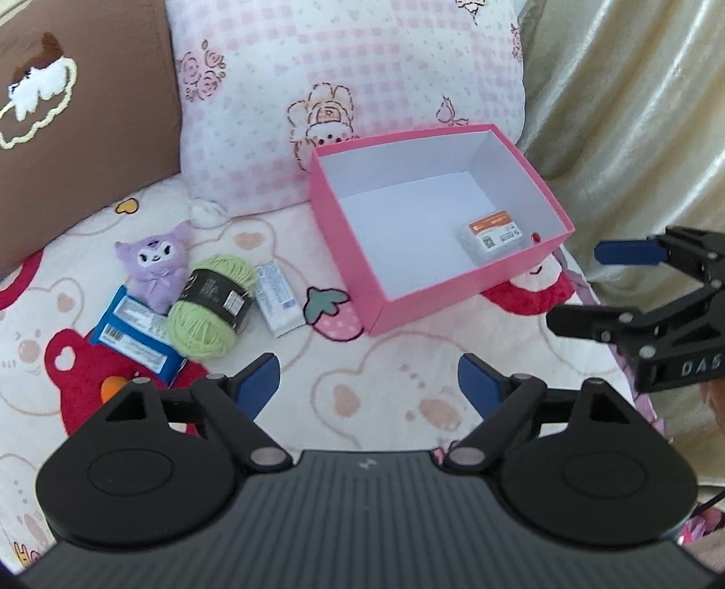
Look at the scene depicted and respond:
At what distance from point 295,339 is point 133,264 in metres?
0.222

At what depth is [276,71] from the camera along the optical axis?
355 mm

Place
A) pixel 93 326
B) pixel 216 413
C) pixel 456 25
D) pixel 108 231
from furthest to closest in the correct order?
pixel 456 25 → pixel 108 231 → pixel 93 326 → pixel 216 413

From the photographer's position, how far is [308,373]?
36.2 centimetres

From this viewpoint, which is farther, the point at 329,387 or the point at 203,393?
the point at 329,387

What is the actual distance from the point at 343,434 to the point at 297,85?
0.418 metres

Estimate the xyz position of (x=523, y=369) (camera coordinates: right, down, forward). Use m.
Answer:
(0.204, 0.116, 0.396)

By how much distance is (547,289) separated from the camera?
457 mm

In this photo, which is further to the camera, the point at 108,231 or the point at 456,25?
the point at 456,25

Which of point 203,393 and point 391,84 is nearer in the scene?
point 203,393

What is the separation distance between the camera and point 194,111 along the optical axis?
1.173 feet

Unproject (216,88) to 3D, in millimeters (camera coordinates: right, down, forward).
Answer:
(-185, -238, 344)

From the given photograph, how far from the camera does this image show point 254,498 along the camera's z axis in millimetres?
47

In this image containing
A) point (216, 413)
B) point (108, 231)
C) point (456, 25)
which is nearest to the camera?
point (216, 413)

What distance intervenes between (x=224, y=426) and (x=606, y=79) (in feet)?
2.909

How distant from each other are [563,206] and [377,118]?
1.785 ft

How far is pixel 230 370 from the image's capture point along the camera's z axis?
35.1 centimetres

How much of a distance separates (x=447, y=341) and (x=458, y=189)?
25.3 cm

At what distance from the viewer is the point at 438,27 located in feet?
1.330

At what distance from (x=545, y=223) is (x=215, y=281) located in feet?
1.402

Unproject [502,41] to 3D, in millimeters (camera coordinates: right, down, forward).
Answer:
(245, -427, 459)

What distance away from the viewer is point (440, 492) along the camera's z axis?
0.162 feet

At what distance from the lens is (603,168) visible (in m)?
0.592
